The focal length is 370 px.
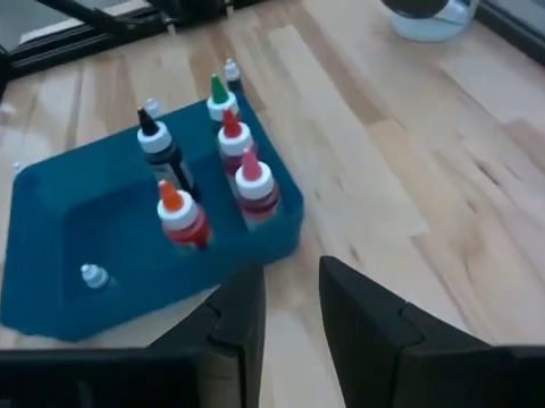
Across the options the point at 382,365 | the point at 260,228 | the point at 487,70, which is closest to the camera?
the point at 382,365

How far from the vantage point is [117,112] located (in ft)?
1.700

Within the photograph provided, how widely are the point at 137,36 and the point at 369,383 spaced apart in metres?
0.701

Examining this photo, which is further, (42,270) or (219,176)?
(219,176)

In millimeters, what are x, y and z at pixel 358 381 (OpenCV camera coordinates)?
(18, 37, 77)

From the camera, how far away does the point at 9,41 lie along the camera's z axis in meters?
0.678

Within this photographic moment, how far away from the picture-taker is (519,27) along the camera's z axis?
0.468 m

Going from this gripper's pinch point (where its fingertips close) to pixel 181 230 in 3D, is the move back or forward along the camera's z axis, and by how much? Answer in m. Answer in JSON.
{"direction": "forward", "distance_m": 0.162}

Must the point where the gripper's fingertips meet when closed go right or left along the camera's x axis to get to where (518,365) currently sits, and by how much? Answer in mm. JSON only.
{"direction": "right", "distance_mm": 18}

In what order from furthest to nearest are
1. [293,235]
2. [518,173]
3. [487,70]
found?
1. [487,70]
2. [518,173]
3. [293,235]

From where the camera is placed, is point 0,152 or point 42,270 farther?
point 0,152

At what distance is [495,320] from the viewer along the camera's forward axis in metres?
0.283

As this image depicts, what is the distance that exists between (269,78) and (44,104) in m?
0.356

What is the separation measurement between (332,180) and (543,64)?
296 millimetres

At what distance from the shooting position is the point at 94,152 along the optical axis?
1.277ft

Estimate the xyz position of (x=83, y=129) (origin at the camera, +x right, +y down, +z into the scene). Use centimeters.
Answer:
(-26.6, -10.4, 50.6)

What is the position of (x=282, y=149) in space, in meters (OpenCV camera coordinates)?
(0.011, -0.063, 0.425)

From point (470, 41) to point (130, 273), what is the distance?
0.508m

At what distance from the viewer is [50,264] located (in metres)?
0.349

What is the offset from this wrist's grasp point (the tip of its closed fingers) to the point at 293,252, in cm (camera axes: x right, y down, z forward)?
(1.3, 2.5, 22.9)

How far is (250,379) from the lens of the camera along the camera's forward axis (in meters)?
0.070

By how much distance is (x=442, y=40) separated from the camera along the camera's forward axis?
0.504 meters

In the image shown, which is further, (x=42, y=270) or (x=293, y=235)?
(x=42, y=270)

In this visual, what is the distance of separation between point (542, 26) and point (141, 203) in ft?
1.716

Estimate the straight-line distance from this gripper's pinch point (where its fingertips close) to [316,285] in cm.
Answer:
21.9

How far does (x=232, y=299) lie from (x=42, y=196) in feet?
1.263

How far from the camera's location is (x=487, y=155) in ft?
1.238
